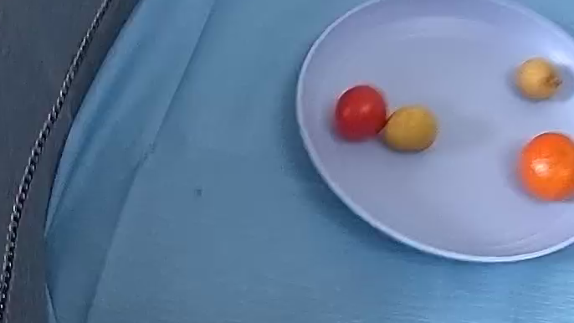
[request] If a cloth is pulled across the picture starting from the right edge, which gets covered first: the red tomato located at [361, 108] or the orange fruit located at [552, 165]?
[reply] the orange fruit
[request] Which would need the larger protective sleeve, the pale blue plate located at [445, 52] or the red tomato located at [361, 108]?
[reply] the pale blue plate
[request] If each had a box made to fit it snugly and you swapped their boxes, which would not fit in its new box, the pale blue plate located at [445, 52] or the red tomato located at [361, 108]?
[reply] the pale blue plate
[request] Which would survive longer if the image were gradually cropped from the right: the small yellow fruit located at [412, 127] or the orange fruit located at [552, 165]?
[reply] the small yellow fruit
